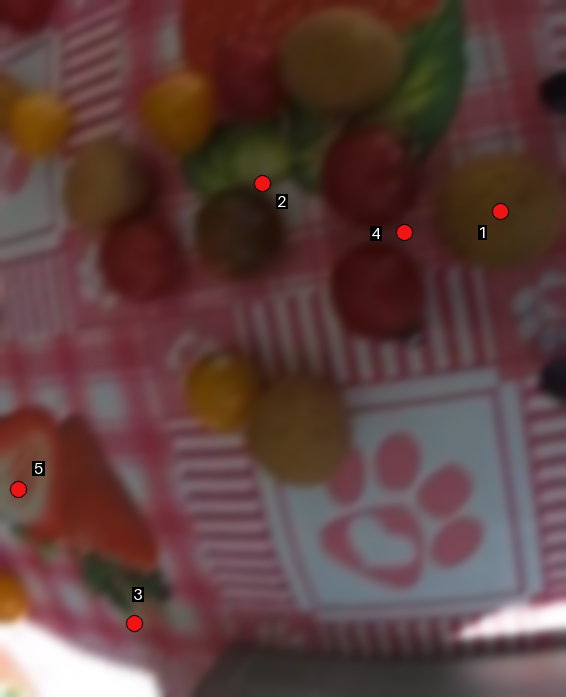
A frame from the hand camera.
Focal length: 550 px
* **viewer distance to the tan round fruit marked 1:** 4.1 inches.
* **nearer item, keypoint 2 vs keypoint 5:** Keypoint 2.
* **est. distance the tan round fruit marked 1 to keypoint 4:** 1.0 inches.
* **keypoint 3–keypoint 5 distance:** 2.4 inches.
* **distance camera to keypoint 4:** 4.9 inches.
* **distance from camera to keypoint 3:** 6.8 inches.
